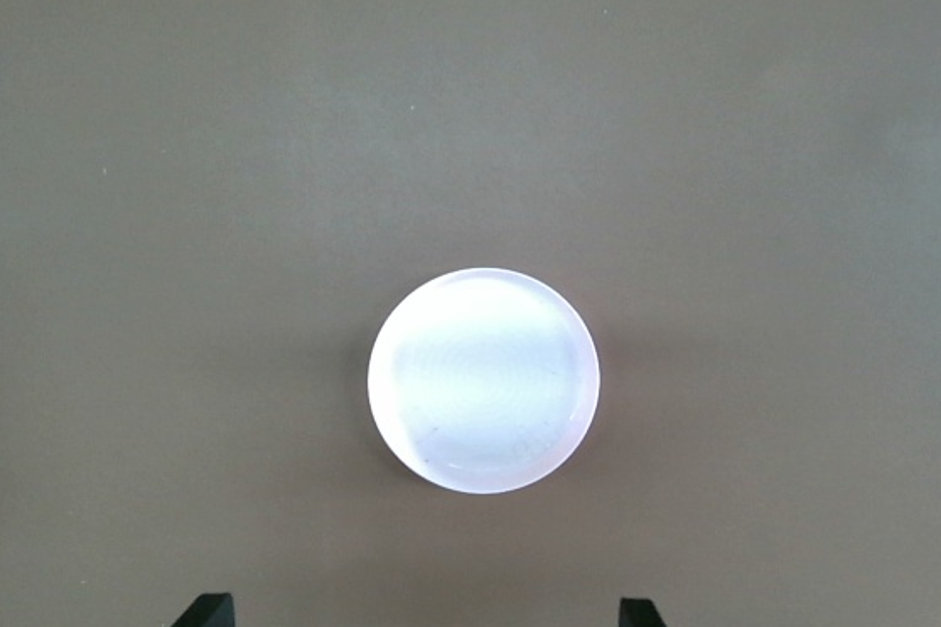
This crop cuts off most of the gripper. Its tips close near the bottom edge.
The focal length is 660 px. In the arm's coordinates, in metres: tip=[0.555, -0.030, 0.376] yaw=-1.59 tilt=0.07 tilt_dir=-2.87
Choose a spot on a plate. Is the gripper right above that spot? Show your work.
Plate: at (484, 364)
Where the gripper would land: (449, 366)
Gap right in the image ≈ 0.029 m
Gap up in the image ≈ 0.001 m
Image right, in the arm's axes = (cos(yaw), sin(yaw)) = (cos(-1.59), sin(-1.59)) = (-0.019, -1.000)
Image up, in the arm's axes = (-sin(yaw), cos(yaw)) = (1.000, -0.019)
Move = gap right · image right + gap up · image up = 0.029 · (-0.019, -1.000) + 0.001 · (1.000, -0.019) = (0.000, -0.029) m
Goal = tip + move = (0.555, -0.030) + (0.000, -0.029) = (0.555, -0.059) m
Length of the move = √(0.000² + (-0.029)²) = 0.029 m
Lined up (within 0.02 m)? 0.029 ≥ 0.02, so no
